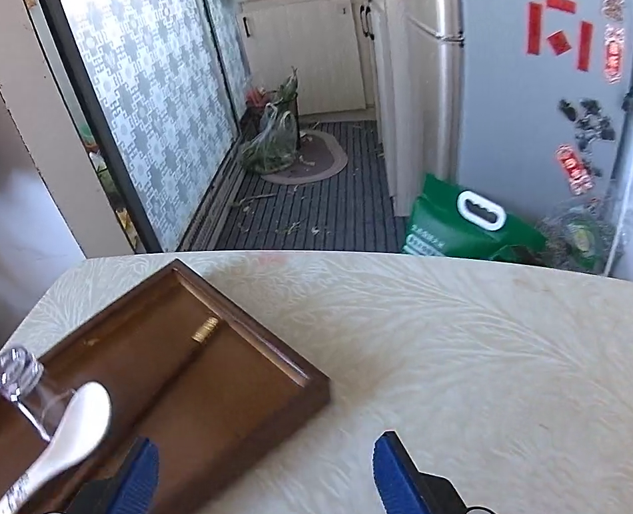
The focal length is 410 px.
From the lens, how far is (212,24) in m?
1.443

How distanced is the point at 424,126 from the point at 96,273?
750 millimetres

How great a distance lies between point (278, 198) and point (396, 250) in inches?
20.64

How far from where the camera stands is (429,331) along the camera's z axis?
28.2 centimetres

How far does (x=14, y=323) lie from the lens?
2.682 feet

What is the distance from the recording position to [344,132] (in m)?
1.954

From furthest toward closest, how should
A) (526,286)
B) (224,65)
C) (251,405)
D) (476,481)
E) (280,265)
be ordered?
(224,65) > (280,265) > (526,286) > (251,405) > (476,481)

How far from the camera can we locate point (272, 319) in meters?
0.306

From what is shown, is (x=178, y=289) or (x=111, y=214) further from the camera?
(x=111, y=214)

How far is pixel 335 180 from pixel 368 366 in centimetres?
137.9

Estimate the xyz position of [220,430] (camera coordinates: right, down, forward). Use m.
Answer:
(-0.057, 0.104, 0.226)

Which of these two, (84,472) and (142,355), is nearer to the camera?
(84,472)

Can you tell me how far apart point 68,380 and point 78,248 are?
461 millimetres

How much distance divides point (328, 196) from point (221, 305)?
1.259 meters

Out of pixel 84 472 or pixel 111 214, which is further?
pixel 111 214

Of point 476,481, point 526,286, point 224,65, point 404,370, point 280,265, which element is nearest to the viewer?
point 476,481

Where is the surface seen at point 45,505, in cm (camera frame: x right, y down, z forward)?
(-17.2, 15.4, 18.2)

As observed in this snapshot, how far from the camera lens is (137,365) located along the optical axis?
10.63 inches

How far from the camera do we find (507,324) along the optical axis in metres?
0.280

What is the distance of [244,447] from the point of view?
20.3cm

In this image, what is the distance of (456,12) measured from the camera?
56.6cm

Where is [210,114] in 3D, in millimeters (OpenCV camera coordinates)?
(-373, -539, 1419)

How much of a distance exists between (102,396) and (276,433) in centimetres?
11.3
